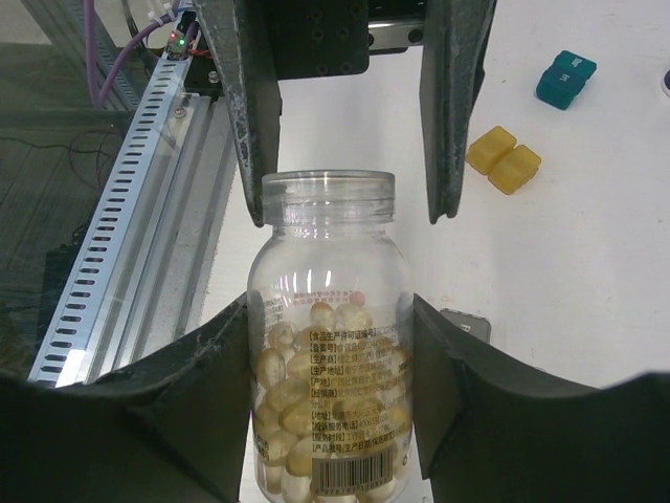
The z-distance from the camera to the bottle at (330, 315) is 0.104 m.
The real-world distance between the yellow box at (506, 161) and the teal box at (565, 79) is approximately 0.132 m.
Of the teal box at (565, 79) and the pills at (315, 410), the one with the larger depth is the teal box.
From the look of it, the yellow box at (506, 161) is 0.373 m from the camera.
Measured across, the teal box at (565, 79) comes to 0.040 m.
At full length, the teal box at (565, 79) measures close to 0.062 m.
